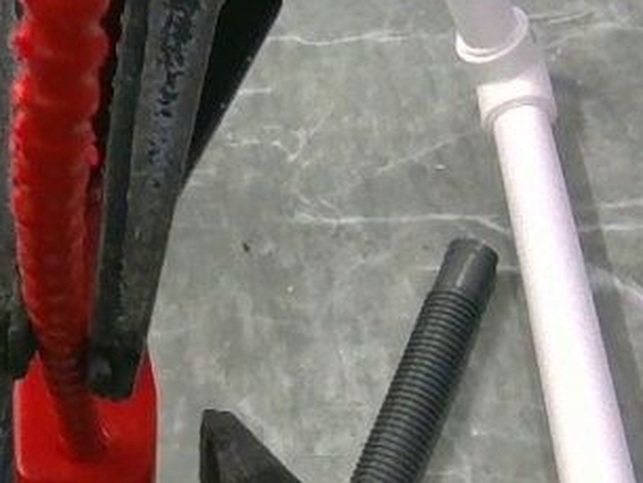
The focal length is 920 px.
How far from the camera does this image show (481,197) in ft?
1.579

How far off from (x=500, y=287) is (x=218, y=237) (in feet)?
0.564

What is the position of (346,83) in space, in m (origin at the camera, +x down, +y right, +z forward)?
(-0.093, 0.012, 0.571)

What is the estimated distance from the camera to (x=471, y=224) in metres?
0.474

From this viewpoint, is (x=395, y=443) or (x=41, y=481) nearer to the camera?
(x=41, y=481)

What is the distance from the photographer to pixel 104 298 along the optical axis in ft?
0.290

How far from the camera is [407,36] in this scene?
0.572 metres

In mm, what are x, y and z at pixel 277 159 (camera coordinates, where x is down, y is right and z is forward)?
(-49, -28, 559)

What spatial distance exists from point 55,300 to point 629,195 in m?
0.397

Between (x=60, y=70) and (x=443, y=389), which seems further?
(x=443, y=389)

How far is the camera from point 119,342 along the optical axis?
3.51 inches

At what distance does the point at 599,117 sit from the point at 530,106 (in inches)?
1.50

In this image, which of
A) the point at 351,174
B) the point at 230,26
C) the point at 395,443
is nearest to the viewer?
the point at 230,26

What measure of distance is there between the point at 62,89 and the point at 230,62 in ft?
0.205

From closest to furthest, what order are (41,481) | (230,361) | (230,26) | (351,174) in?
(41,481) < (230,26) < (230,361) < (351,174)

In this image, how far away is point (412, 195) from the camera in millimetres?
501

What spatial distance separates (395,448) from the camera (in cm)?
39.6

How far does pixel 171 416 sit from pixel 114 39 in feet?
1.353

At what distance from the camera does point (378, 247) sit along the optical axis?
489 millimetres

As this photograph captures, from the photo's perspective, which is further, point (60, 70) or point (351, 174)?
point (351, 174)

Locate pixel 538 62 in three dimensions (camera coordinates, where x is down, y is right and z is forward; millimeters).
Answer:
(-84, 98, 474)

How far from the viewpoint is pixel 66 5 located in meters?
0.073

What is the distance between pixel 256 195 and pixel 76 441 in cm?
44.6
